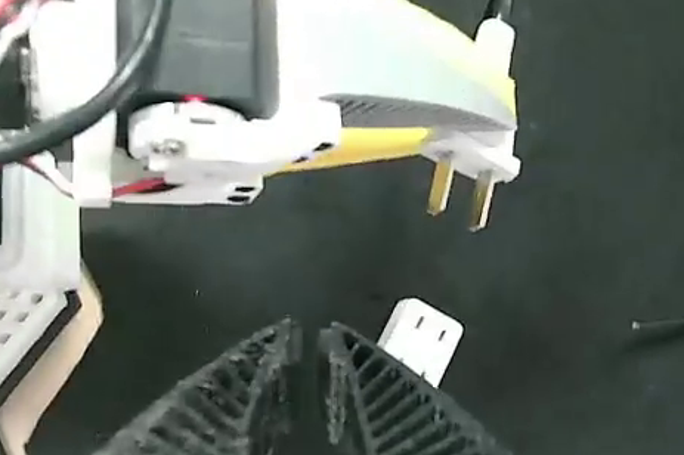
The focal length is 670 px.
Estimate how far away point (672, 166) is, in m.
0.353
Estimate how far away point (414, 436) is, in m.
0.100
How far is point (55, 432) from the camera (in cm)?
29.0
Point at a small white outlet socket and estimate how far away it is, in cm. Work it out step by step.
Position in the image: (420, 339)
Edges: (388, 320), (453, 357)
Size in the image = sqrt((453 - 388)**2 + (357 - 320)**2) = 75 px
True size ~ 3.6 cm
Distance = focal length * true size / size in the image = 670 * 3.6 / 75 = 32.2 cm
